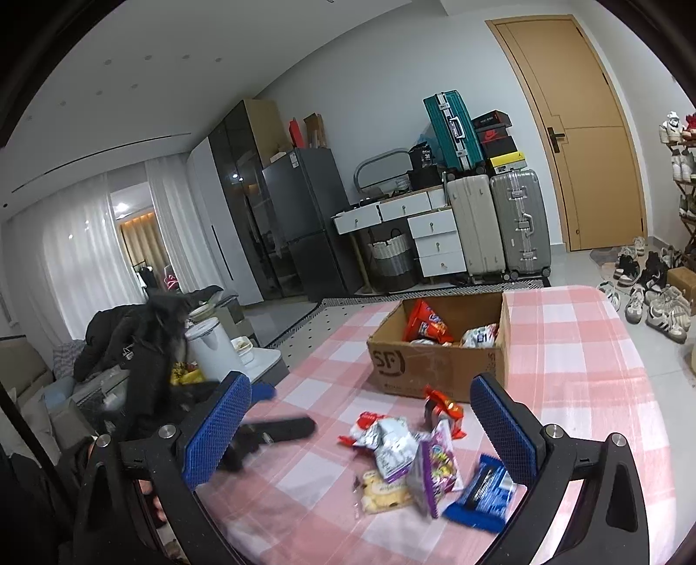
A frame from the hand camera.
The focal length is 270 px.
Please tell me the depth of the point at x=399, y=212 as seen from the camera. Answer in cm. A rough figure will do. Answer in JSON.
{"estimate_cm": 192}
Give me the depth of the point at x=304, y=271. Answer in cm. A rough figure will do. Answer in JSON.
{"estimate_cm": 260}
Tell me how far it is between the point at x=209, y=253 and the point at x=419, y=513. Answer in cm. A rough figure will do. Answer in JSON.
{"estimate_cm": 391}
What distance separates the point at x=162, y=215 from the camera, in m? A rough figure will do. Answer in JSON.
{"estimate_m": 2.72}
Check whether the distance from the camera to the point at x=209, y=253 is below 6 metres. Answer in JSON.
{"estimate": true}
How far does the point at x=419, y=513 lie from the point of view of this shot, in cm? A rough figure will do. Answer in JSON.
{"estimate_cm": 21}
